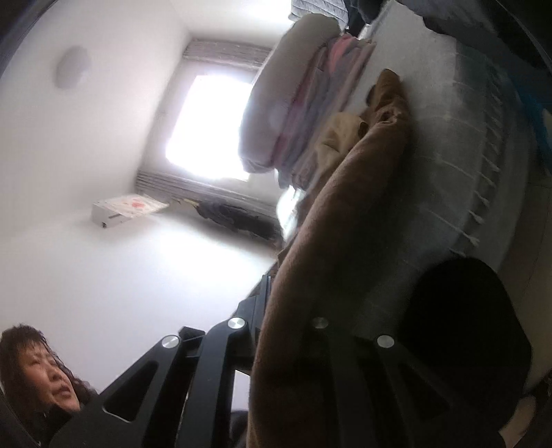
how far is the spot at pixel [358, 91] from the spot at pixel [127, 210] in real life
[m] Tell me briefly.

2.212 m or so.

depth check: the spot at pixel [127, 210] beyond the spot at pixel [358, 91]?

yes

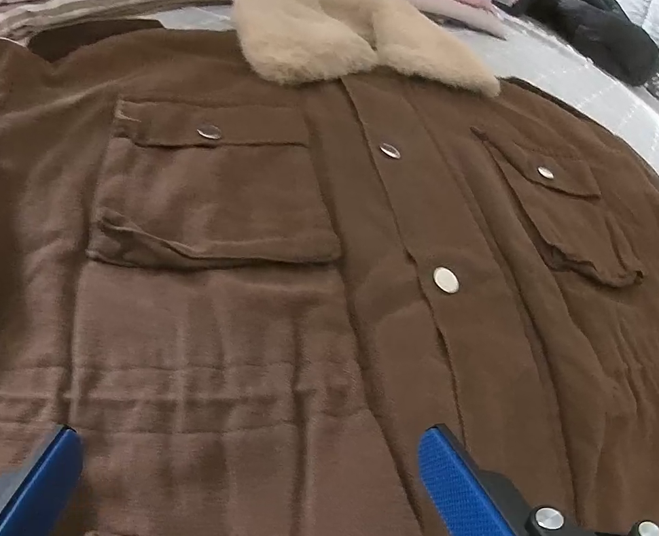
how far is the spot at pixel [308, 484] from the spot at pixel [460, 191] in real life
[m] Tell me briefly.

0.223 m or so.

depth check: the spot at pixel [21, 133] beyond the spot at pixel [441, 475]?

yes

